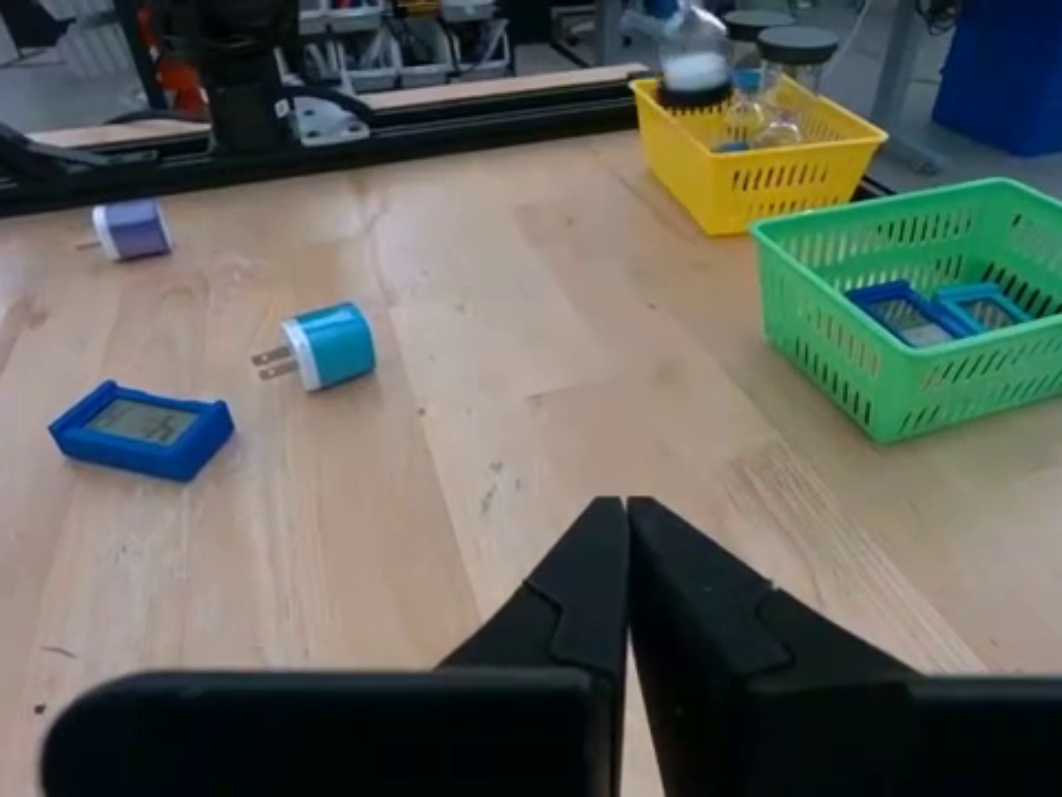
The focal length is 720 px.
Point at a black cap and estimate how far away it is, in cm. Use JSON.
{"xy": [797, 45], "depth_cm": 40.5}
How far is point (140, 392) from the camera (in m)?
0.310
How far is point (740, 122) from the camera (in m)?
0.454
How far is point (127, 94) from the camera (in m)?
2.244
